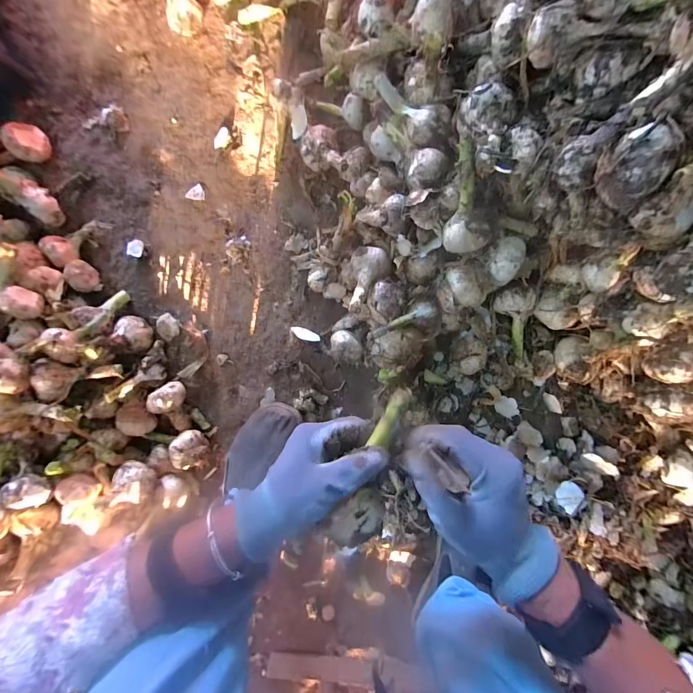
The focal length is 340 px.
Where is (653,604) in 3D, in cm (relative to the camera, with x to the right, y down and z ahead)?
(40.3, 33.8, 44.7)

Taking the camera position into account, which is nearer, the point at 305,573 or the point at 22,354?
the point at 22,354

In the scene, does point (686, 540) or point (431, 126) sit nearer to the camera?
point (431, 126)

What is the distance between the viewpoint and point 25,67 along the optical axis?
0.516 m

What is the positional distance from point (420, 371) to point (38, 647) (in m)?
0.419

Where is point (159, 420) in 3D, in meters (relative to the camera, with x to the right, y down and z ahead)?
(-0.292, 0.116, 0.531)

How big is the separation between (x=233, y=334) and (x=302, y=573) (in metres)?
0.392

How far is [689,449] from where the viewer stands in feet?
1.366

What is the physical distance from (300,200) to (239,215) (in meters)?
0.097

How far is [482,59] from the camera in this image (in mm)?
373

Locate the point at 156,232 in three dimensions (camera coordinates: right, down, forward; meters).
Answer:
(-0.291, -0.174, 0.521)

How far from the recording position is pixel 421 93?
15.17 inches

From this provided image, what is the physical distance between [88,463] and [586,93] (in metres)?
0.719

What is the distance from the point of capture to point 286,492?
254 mm

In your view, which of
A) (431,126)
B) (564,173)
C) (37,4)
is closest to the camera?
(564,173)

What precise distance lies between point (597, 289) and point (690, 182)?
5.66 inches

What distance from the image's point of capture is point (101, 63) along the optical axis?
0.517 meters

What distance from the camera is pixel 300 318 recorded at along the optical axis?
0.509 meters

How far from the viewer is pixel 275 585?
543 mm

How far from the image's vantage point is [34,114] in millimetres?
527

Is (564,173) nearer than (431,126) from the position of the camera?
Yes

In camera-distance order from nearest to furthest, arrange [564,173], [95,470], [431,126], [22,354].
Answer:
[564,173], [431,126], [22,354], [95,470]

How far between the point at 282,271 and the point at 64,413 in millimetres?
338
